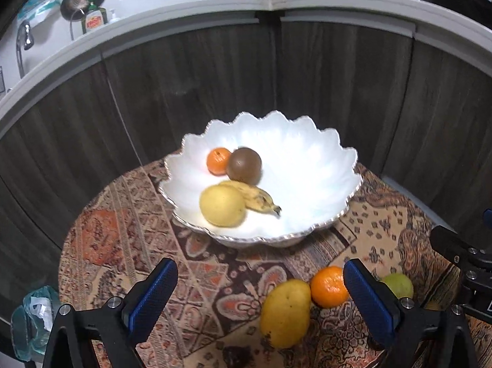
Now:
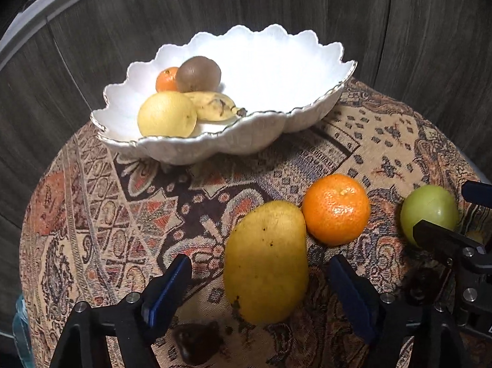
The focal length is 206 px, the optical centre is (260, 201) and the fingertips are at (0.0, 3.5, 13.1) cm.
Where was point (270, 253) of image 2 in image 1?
[289, 310]
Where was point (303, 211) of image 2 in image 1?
[310, 287]
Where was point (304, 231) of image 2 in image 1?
[310, 299]
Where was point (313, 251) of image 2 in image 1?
[313, 309]
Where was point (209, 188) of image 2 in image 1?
[250, 262]
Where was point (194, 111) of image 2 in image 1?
[243, 203]
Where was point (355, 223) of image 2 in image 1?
[339, 297]
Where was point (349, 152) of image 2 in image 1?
[347, 244]
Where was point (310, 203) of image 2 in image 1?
[315, 284]
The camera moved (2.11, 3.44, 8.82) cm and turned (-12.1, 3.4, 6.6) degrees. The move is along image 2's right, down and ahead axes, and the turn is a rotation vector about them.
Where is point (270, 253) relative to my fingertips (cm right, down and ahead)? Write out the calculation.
Match in image 1: (289, 310)
Lens distortion: too large to triangulate
Estimated depth: about 10.2 cm
Right of the camera = (x - centre x) * depth / focal length = (270 - 260) * 10.2 / 206 = 0.5 cm
Down from the camera = (y - centre y) * depth / focal length = (253 - 201) * 10.2 / 206 = 2.6 cm
From the fingertips = (right, down, depth) - fingertips = (0.5, 2.6, 10.2) - (0.0, 3.5, 13.1) = (0.5, -0.9, -2.9) cm
Between the fingers? maybe
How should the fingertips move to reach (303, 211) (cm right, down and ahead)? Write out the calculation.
Match in image 1: (310, 287)
Lens distortion: too large to triangulate
Estimated depth: about 12.8 cm
Right of the camera = (x - centre x) * depth / focal length = (303 - 260) * 12.8 / 206 = 2.7 cm
Down from the camera = (y - centre y) * depth / focal length = (211 - 201) * 12.8 / 206 = 0.6 cm
From the fingertips = (right, down, depth) - fingertips = (2.7, 0.6, 12.8) - (0.0, 3.5, 13.1) = (2.7, -2.9, -0.3) cm
Between the fingers? no
